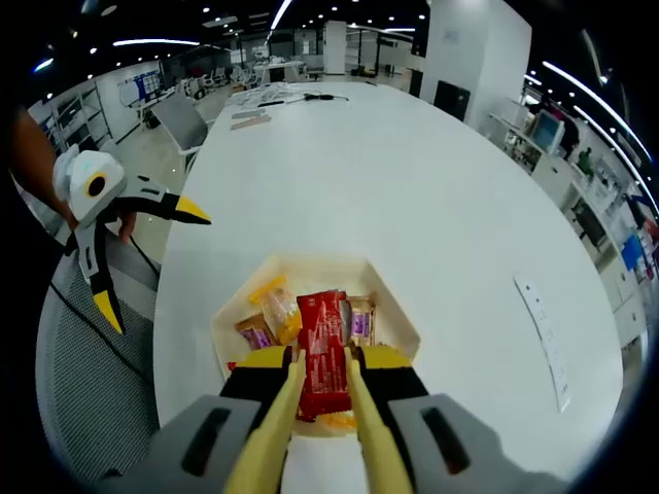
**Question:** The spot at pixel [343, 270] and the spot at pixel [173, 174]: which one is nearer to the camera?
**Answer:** Looks like the spot at pixel [343, 270].

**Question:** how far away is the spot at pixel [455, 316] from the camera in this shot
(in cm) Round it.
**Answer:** Roughly 24 cm.

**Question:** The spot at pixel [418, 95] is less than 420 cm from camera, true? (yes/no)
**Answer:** Yes

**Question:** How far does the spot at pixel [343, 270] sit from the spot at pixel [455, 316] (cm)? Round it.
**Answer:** It's about 17 cm.

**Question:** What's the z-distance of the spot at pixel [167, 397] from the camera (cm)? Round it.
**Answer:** Estimated at 17 cm.

